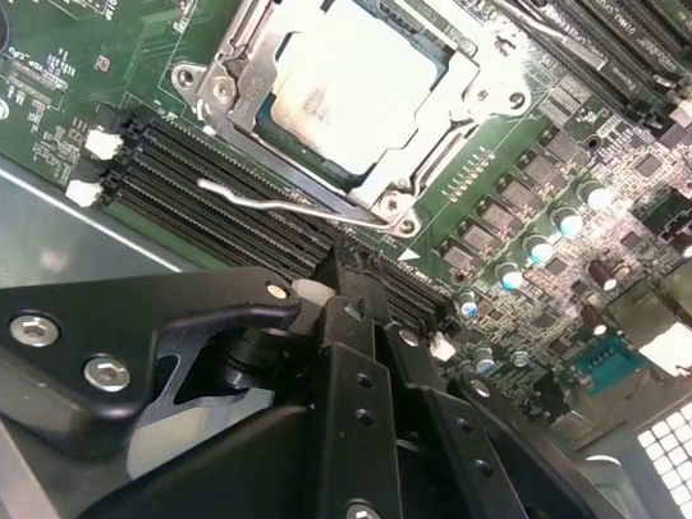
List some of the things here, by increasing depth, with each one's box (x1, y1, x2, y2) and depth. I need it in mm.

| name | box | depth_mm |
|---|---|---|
| black RAM slot | [558, 0, 684, 87] | 153 |
| cylindrical capacitor | [577, 180, 613, 211] | 173 |
| cylindrical capacitor | [551, 207, 583, 238] | 179 |
| black RAM slot | [106, 119, 444, 327] | 186 |
| cylindrical capacitor | [524, 234, 555, 265] | 186 |
| cylindrical capacitor | [587, 261, 618, 291] | 192 |
| cylindrical capacitor | [495, 262, 524, 291] | 193 |
| cylindrical capacitor | [457, 290, 478, 318] | 203 |
| cylindrical capacitor | [581, 304, 608, 336] | 204 |
| cylindrical capacitor | [472, 346, 495, 375] | 220 |
| cylindrical capacitor | [512, 350, 531, 368] | 223 |

